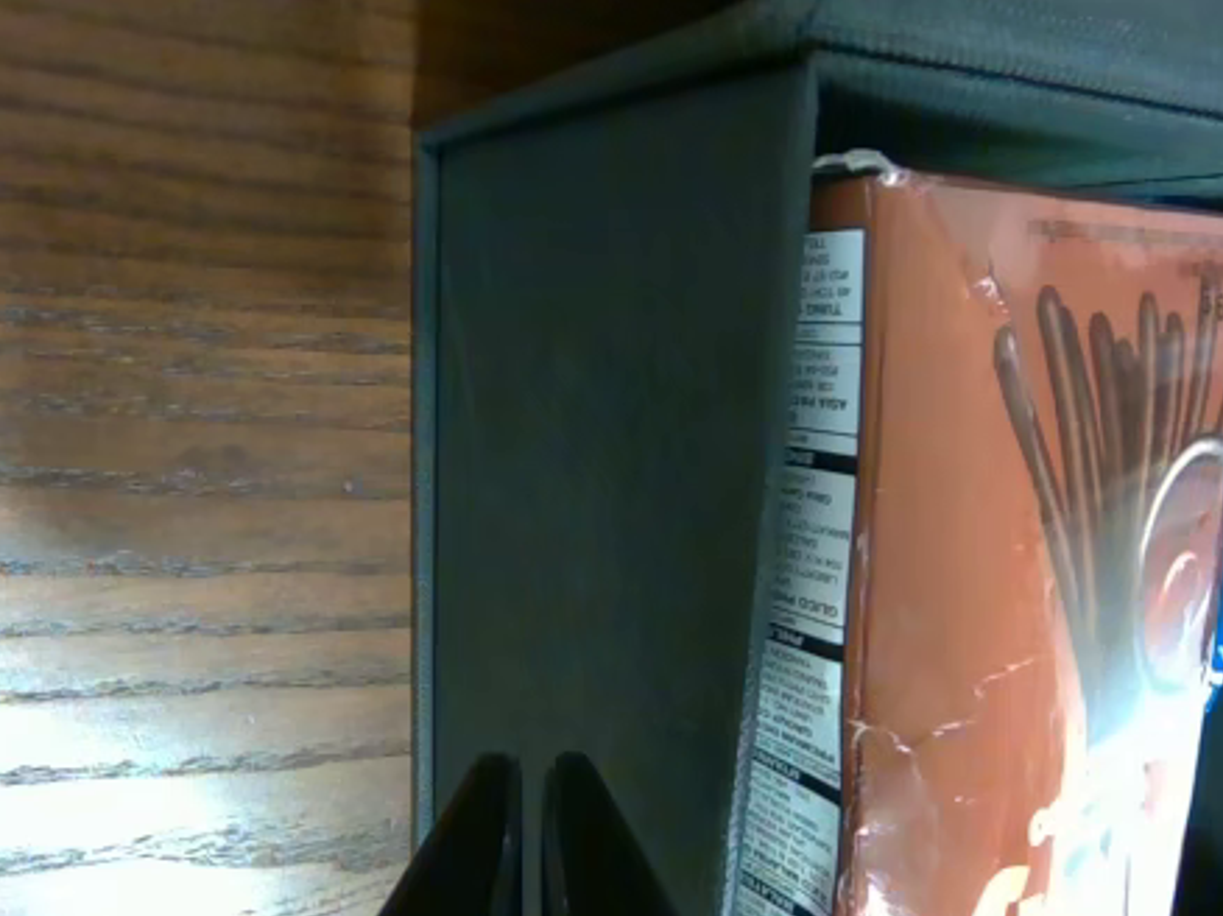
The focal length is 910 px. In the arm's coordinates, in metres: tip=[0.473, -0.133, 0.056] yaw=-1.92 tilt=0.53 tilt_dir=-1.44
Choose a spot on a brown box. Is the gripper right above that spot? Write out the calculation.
Brown box: at (1017, 353)
Spot straight below the gripper: (341, 602)
Error right in the picture ≈ 0.038 m
Error up in the picture ≈ 0.048 m
Picture right, in the arm's axes = (cos(yaw), sin(yaw)) = (cos(-1.92), sin(-1.92)) = (-0.342, -0.940)
Picture up, in the arm's axes = (-sin(yaw), cos(yaw)) = (0.940, -0.342)
Move = error right × picture right + error up × picture up = 0.038 × (-0.342, -0.940) + 0.048 × (0.940, -0.342) = (0.032, -0.052) m
Goal = tip + move = (0.473, -0.133) + (0.032, -0.052) = (0.505, -0.185) m
Length of the move = √(0.032² + (-0.052)²) = 0.061 m
Lined up (within 0.02 m)? 0.061 ≥ 0.02, so no
